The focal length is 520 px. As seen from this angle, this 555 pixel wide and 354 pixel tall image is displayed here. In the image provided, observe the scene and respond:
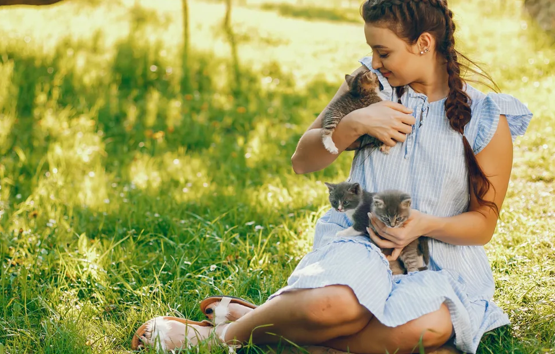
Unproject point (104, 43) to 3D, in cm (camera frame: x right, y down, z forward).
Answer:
(-279, -216, 853)

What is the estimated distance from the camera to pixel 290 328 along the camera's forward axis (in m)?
2.29

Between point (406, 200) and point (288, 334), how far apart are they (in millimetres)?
792

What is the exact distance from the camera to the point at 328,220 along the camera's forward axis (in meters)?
2.70

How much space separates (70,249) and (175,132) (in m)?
2.73

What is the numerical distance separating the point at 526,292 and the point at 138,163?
366cm

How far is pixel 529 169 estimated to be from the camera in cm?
469

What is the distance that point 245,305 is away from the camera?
9.20 ft

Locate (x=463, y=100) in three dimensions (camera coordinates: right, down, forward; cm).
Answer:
(86, -35, 243)

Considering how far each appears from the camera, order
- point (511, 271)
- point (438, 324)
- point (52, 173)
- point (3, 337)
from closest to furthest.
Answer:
point (438, 324), point (3, 337), point (511, 271), point (52, 173)

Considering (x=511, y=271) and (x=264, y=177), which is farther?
(x=264, y=177)

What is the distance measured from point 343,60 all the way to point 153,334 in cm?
858

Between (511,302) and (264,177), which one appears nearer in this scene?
(511,302)

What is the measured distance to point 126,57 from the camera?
26.1 feet

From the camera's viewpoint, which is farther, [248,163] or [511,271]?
[248,163]

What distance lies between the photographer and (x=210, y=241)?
3.70 meters

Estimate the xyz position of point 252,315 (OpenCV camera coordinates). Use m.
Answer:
(-0.12, 0.64, 2.40)

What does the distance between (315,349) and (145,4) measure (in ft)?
41.1

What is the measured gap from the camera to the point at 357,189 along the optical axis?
251cm

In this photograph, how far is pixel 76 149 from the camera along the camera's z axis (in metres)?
5.35

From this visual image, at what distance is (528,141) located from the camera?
16.9 ft

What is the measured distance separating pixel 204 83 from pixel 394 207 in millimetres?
6050

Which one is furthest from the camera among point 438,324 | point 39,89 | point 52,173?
point 39,89
